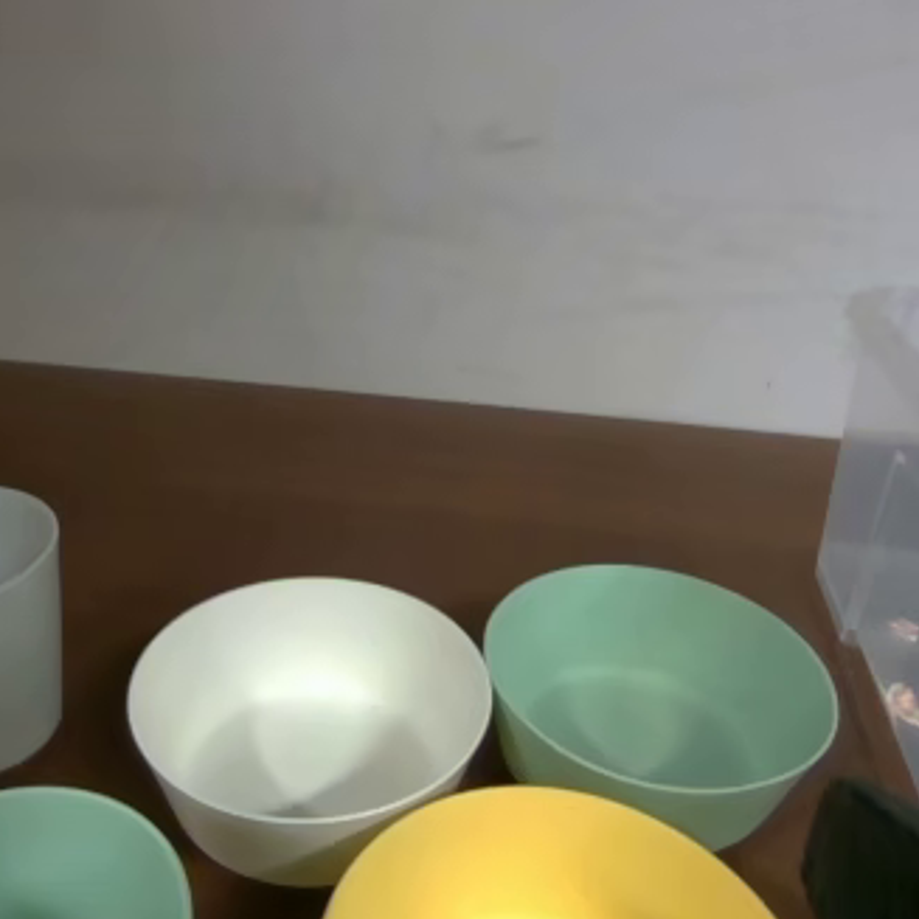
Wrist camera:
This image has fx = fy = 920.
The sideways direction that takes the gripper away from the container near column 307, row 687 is right.
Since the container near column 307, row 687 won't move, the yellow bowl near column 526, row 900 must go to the left in the image to meet it.
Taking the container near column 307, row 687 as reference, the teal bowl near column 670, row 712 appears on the right side in the photo.
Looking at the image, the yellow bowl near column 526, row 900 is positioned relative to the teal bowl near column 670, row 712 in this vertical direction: down.
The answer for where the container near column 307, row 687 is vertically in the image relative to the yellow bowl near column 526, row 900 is up.
